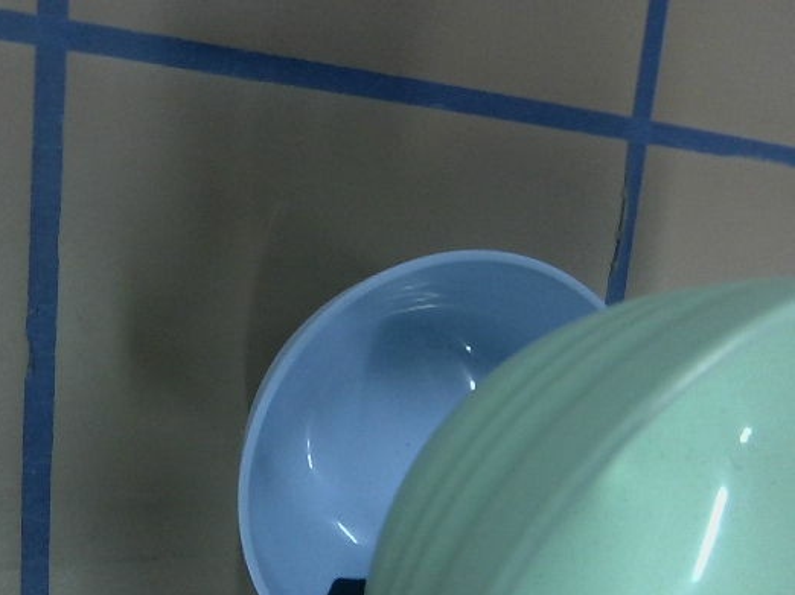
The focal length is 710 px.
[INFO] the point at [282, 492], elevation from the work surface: 2 centimeters.
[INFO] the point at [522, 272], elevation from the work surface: 6 centimeters.
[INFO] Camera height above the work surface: 27 centimeters.
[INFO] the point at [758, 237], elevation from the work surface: 0 centimeters.
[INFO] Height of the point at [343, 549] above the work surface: 2 centimeters.
